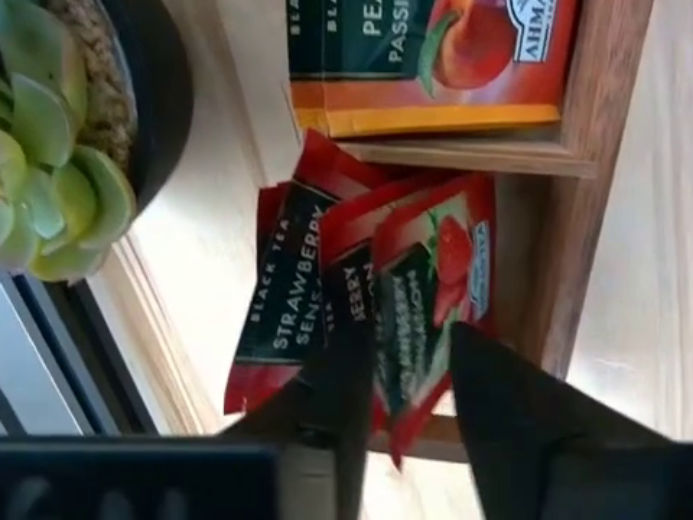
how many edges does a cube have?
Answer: 12
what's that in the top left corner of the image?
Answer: a succulent in a dark pot
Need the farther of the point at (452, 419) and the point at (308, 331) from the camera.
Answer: The point at (452, 419), by depth.
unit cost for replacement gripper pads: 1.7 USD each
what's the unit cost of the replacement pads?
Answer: 1.7 USD each
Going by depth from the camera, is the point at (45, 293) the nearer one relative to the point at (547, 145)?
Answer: Nope.
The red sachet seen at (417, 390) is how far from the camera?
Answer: Its depth is about 4.4 inches.
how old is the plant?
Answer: can't tell from the photo
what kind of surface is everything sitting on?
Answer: light wood surface
